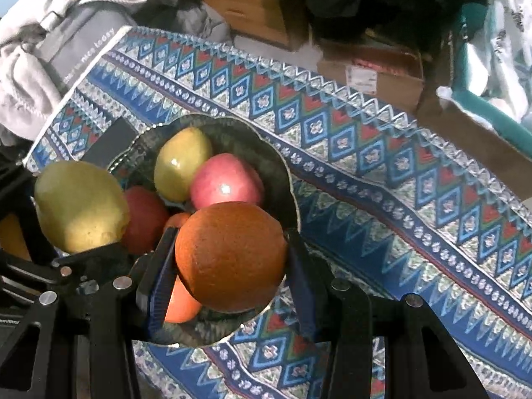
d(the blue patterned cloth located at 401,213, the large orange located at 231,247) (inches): 7
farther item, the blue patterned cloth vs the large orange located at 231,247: blue patterned cloth
